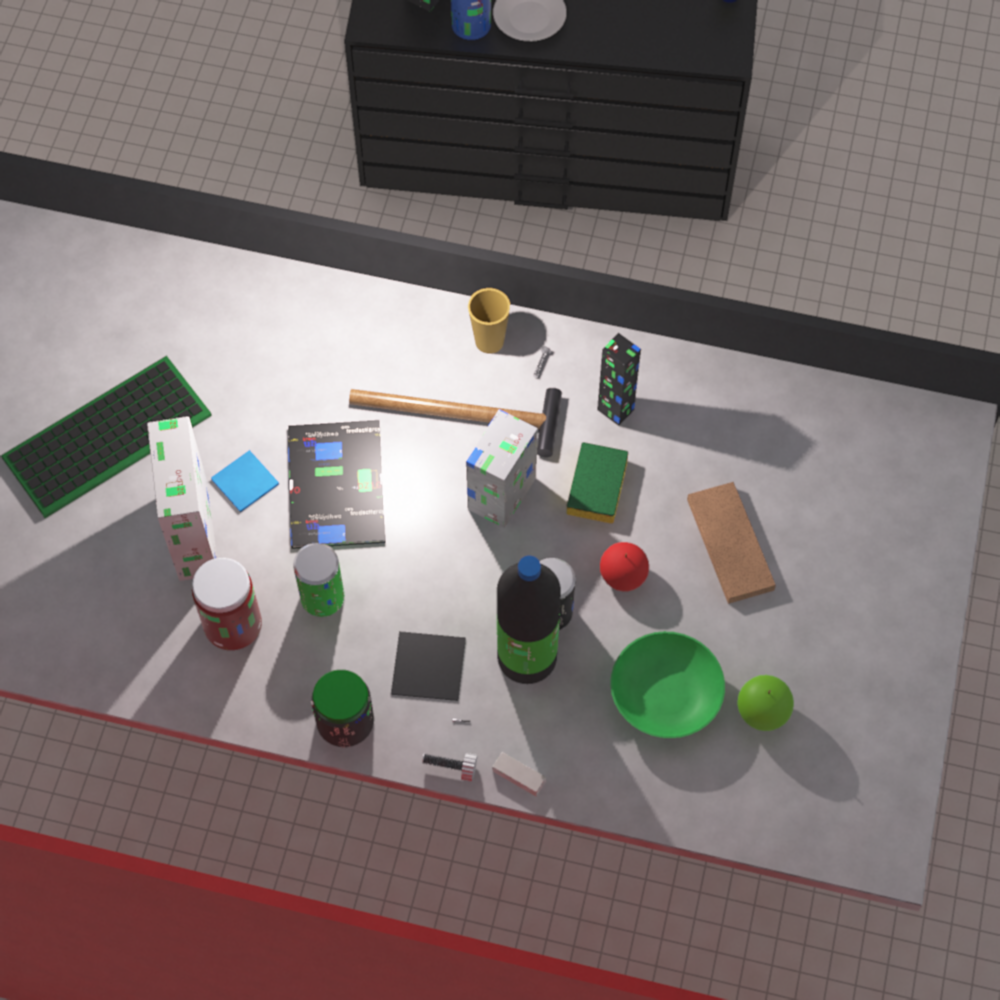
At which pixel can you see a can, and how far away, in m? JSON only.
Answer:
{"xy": [319, 579], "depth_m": 2.839}

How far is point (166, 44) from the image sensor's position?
4583 millimetres

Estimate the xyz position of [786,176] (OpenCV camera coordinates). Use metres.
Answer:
(0.634, -0.716, 4.410)

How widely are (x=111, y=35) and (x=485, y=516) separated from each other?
6.936 ft

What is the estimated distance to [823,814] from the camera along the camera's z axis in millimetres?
2806

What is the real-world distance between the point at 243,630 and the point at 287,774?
3.186ft

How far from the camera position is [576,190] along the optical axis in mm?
4301

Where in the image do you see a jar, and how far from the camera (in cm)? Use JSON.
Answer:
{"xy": [226, 604], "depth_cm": 279.2}

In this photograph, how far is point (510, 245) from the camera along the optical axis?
432.8cm

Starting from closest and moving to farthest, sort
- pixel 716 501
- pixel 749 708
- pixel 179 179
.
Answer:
pixel 749 708, pixel 716 501, pixel 179 179

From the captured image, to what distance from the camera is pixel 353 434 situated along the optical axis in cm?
307.4

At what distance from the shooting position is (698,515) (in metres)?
2.998

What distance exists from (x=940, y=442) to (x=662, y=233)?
54.93 inches

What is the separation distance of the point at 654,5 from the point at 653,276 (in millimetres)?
587

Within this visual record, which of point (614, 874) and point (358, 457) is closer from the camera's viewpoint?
point (358, 457)

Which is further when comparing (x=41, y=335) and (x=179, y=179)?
(x=179, y=179)

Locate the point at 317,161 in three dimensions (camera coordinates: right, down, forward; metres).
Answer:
(-0.406, -0.753, 4.431)

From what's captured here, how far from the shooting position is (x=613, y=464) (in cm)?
302.6

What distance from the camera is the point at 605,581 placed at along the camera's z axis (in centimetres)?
293.8
